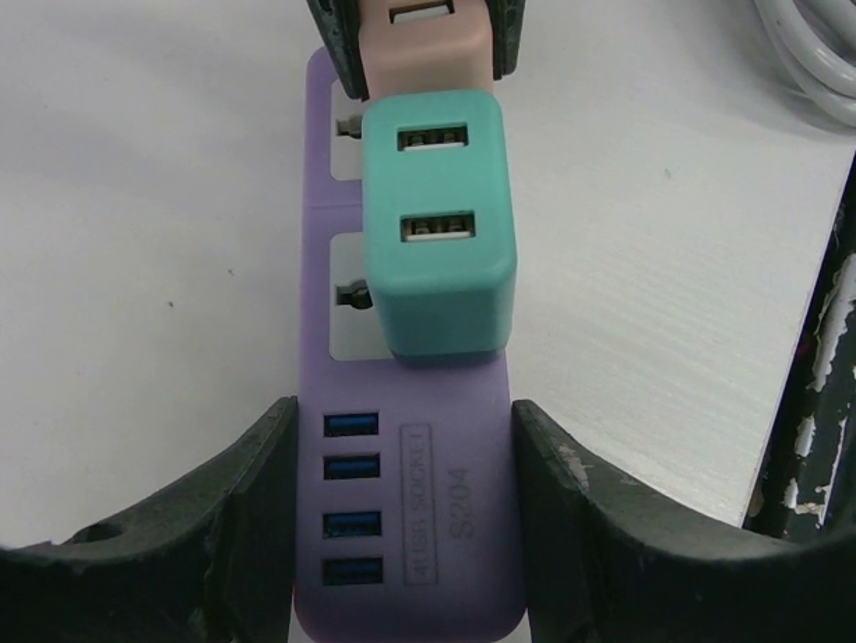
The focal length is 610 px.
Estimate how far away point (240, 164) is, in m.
0.202
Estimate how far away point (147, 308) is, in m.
0.183
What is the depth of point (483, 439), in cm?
13.1
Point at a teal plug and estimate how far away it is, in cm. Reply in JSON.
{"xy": [434, 224], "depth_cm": 10.3}
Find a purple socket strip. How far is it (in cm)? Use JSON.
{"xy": [407, 531], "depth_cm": 12.5}
